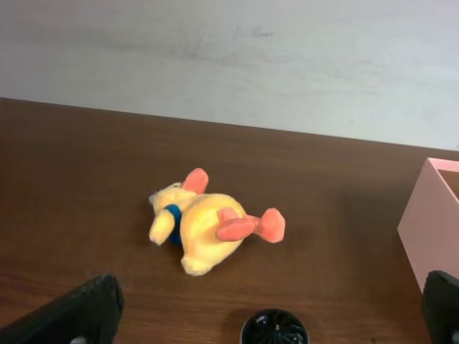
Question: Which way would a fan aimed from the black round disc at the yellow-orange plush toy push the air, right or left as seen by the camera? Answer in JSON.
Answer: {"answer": "left"}

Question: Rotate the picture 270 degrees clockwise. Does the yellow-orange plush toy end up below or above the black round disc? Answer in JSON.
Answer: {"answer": "below"}

